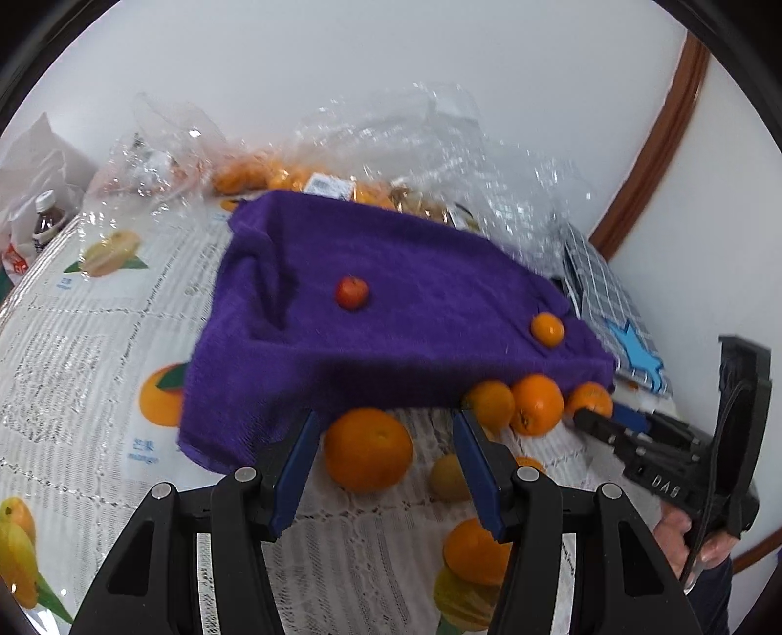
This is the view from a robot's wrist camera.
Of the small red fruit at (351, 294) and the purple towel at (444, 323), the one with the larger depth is the purple towel.
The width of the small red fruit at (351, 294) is 2.3 centimetres.
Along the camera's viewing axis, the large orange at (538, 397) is 17.3 centimetres out.
